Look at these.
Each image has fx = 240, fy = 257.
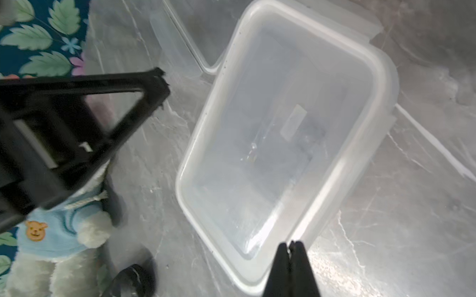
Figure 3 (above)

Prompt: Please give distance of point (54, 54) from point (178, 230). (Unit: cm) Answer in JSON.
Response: {"answer_cm": 48.6}

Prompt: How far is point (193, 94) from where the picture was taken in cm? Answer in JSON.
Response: {"answer_cm": 32.6}

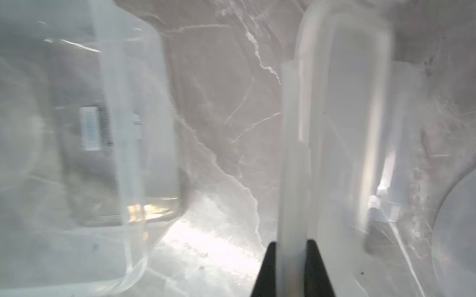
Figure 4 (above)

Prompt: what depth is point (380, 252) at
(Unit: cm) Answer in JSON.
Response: {"answer_cm": 20.4}

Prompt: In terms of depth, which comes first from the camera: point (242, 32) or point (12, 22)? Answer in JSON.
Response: {"answer": "point (242, 32)"}

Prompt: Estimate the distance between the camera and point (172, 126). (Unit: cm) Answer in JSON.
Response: {"answer_cm": 22.0}

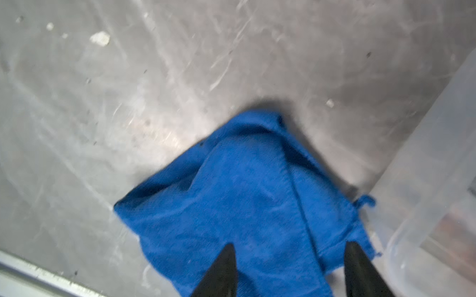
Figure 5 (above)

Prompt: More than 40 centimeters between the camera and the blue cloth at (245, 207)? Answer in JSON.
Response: {"answer": false}

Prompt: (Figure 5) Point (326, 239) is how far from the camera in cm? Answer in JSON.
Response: {"answer_cm": 18.8}

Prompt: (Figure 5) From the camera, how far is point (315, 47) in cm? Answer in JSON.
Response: {"answer_cm": 16.6}

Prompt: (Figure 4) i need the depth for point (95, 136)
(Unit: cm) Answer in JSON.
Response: {"answer_cm": 23.4}

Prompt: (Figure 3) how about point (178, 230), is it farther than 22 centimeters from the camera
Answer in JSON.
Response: {"answer": true}

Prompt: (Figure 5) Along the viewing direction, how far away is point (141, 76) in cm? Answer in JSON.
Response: {"answer_cm": 19.5}

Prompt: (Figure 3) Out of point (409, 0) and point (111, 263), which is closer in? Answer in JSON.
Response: {"answer": "point (409, 0)"}

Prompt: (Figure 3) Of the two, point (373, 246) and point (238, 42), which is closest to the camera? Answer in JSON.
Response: {"answer": "point (238, 42)"}

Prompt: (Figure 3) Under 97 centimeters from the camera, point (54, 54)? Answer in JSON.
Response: {"answer": true}

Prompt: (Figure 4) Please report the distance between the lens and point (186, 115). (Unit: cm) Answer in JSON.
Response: {"answer_cm": 21.6}

